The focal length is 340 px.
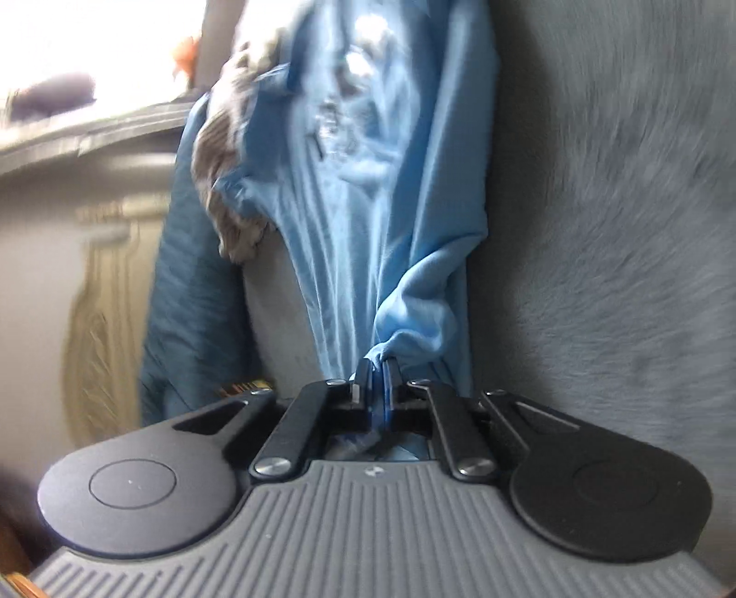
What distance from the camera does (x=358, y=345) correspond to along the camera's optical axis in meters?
0.312

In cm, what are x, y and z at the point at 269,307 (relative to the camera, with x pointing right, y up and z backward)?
(-20.0, -4.6, -63.7)

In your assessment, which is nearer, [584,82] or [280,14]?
[584,82]

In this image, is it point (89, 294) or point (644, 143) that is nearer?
point (644, 143)

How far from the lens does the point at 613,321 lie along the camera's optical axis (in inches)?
4.59

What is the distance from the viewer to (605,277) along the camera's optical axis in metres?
0.117

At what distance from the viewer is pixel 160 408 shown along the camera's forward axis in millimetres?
905

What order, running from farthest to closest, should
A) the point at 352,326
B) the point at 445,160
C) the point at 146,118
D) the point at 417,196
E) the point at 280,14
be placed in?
the point at 146,118 → the point at 280,14 → the point at 352,326 → the point at 417,196 → the point at 445,160

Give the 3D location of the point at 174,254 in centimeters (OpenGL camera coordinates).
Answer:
(-58.9, 8.6, -88.3)

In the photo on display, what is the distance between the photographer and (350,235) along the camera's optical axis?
0.294m

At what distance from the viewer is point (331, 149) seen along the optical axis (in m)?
0.308

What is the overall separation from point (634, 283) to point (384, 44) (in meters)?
0.220

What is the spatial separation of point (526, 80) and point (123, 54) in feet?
7.800

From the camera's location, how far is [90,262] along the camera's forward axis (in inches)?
45.60

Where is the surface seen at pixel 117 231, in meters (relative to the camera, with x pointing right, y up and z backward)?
(-1.223, 0.248, -1.278)

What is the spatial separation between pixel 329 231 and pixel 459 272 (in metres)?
0.199

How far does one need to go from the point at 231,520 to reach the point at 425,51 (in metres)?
0.205

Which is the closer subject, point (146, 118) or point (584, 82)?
point (584, 82)

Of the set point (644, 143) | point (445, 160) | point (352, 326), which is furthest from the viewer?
point (352, 326)

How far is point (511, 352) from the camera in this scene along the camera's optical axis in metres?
0.172

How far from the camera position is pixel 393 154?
0.720 ft

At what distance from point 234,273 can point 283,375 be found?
371 millimetres

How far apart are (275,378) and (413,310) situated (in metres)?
0.618
